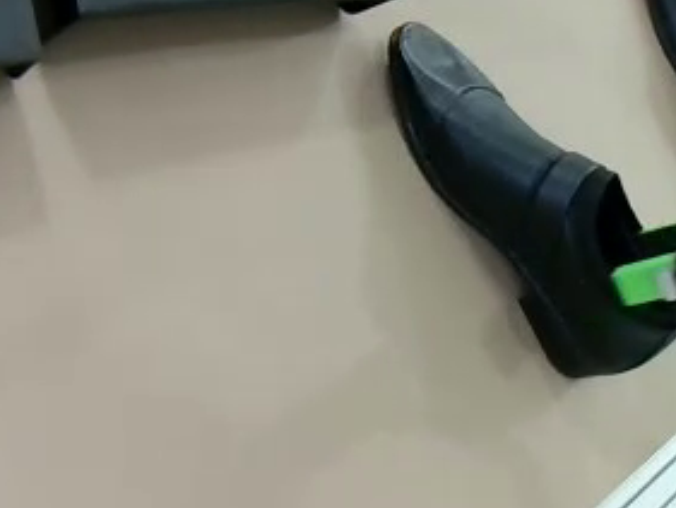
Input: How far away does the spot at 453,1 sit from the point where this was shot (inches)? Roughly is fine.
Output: approximately 26 in
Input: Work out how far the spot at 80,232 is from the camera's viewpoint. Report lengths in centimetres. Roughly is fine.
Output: approximately 43 cm
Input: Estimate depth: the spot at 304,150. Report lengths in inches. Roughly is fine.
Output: approximately 21 in
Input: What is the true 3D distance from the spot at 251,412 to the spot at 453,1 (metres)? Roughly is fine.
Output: approximately 0.37 m
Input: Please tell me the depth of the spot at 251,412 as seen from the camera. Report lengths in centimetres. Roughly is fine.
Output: approximately 45 cm
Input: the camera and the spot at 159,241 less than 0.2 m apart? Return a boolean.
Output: false
